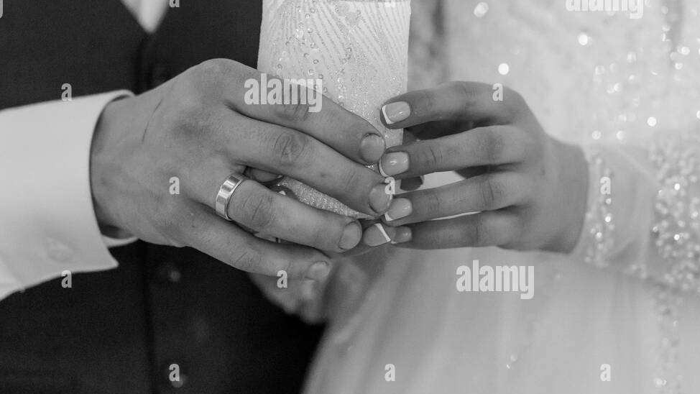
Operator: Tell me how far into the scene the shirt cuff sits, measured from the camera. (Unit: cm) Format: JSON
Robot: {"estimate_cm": 63.3}
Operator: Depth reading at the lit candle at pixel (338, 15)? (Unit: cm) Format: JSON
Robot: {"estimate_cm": 50.6}
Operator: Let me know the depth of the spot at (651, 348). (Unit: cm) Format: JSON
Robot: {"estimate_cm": 68.7}
